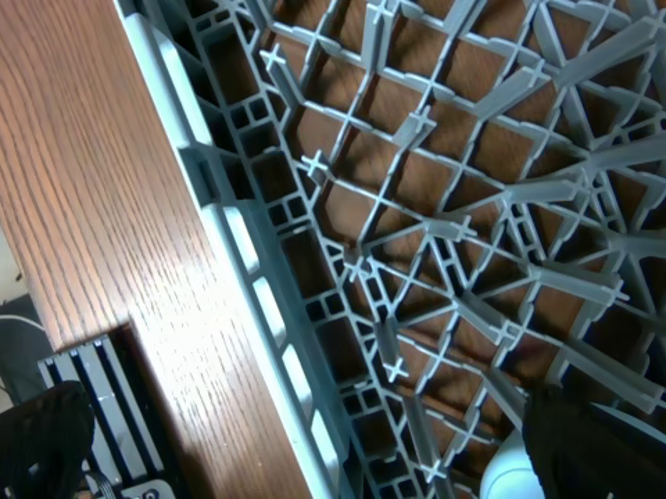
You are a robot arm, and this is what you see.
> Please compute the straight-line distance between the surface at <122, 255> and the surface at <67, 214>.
2.1 inches
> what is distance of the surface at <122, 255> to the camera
12.6 inches
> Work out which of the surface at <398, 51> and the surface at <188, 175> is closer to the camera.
the surface at <188, 175>
